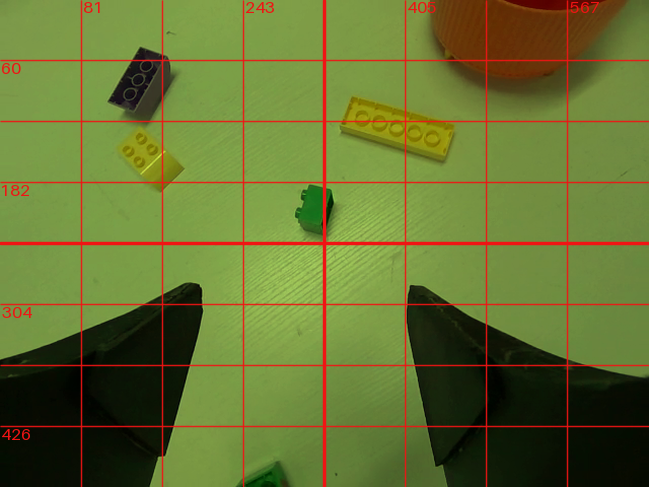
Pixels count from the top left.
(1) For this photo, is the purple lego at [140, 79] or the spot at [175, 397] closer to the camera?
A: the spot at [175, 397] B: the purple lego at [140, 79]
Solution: A: the spot at [175, 397]
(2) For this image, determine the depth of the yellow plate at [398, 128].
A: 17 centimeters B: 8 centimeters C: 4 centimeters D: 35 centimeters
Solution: D: 35 centimeters
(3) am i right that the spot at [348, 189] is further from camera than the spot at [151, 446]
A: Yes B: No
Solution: A: Yes
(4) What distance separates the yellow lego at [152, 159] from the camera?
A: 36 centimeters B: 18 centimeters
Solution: A: 36 centimeters
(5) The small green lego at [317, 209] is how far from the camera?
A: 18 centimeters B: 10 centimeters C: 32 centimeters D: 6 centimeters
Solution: C: 32 centimeters
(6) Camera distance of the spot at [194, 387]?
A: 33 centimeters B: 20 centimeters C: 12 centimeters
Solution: A: 33 centimeters
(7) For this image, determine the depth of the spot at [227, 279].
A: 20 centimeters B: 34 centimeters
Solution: B: 34 centimeters
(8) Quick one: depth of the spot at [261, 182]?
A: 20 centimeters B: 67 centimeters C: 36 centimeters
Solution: C: 36 centimeters
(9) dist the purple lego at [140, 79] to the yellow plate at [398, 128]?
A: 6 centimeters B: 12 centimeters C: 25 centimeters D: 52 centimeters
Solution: C: 25 centimeters
